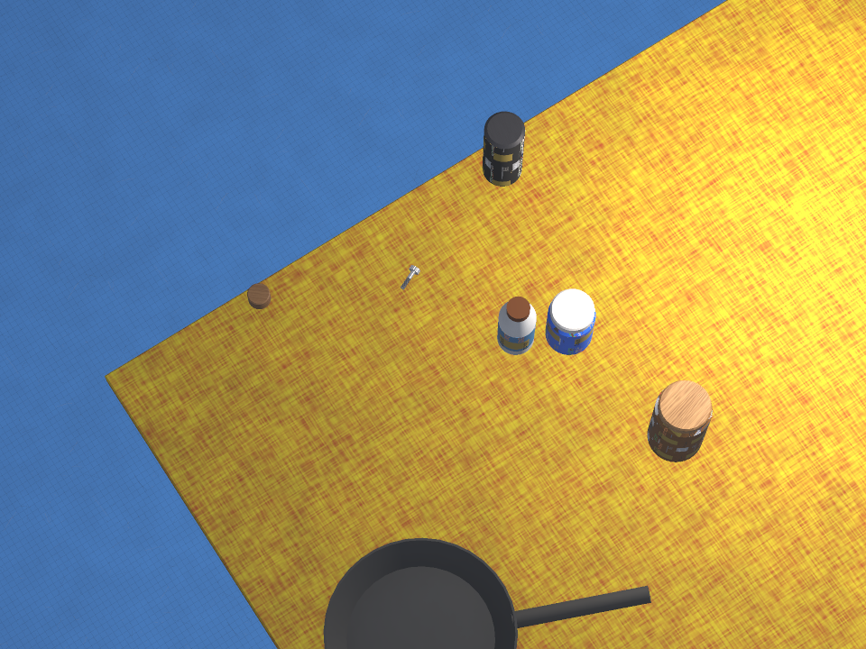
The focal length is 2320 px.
> Distance from camera to the surface at column 766, row 109: does it exceed 1.4 m?
Yes.
> I want to know how far the cylinder at column 259, row 296 is from the jar at column 570, row 322.
0.41 m.
> Could you estimate how far the cylinder at column 259, row 296 is from the camera?
3.04 m.
> does the bottle at column 516, row 326 sit further than 2 m away from the lens
Yes.
